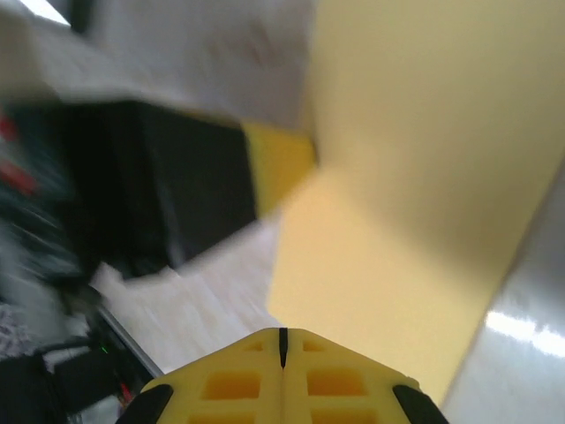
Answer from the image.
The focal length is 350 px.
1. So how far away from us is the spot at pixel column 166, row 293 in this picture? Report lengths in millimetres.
It's roughly 289mm from the lens.
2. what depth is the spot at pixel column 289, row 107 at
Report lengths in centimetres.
The camera is 15.4cm from the spot at pixel column 289, row 107.
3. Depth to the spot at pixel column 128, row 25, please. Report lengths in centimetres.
It's roughly 24.7cm from the lens.
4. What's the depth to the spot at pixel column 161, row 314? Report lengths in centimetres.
I'd estimate 30.6cm.
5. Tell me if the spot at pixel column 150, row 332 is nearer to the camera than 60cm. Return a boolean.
true
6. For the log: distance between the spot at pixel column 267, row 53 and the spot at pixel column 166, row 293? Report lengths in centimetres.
roughly 21.2cm
